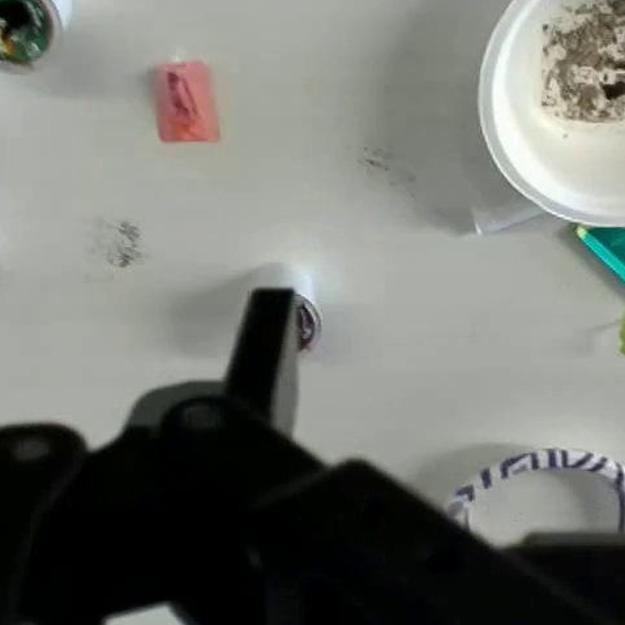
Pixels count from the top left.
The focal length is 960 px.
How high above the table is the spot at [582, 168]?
2.2 cm.

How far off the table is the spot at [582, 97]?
0.0 cm.

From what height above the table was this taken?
51.4 cm.

